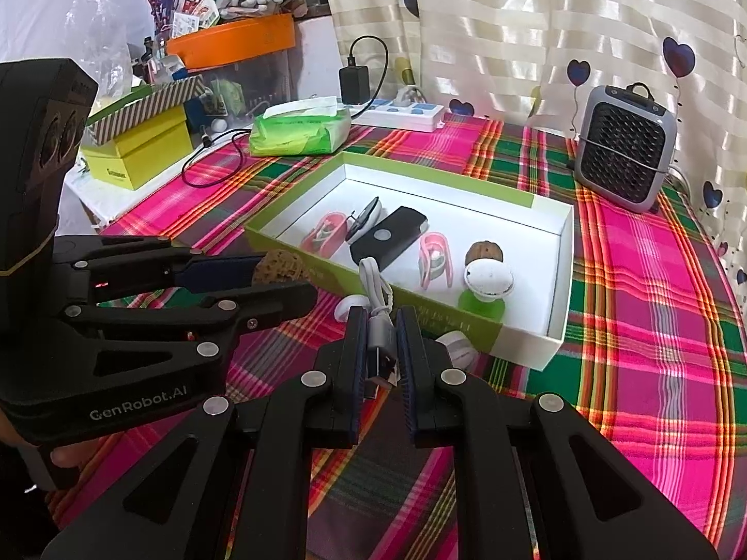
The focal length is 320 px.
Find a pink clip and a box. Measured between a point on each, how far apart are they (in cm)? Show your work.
Pink clip: pixel (436, 261), depth ~ 23.1 cm
Box: pixel (530, 226), depth ~ 27.4 cm
Offset in the image plane ~ 10.4 cm
Depth offset = 27.4 - 23.1 = 4.3 cm
Distance = sqrt(offset in the image plane**2 + depth offset**2) = sqrt(10.4**2 + 4.3**2) = 11.3 cm
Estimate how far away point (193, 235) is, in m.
0.30
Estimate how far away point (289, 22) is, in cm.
52.2
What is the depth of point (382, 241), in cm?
23.9
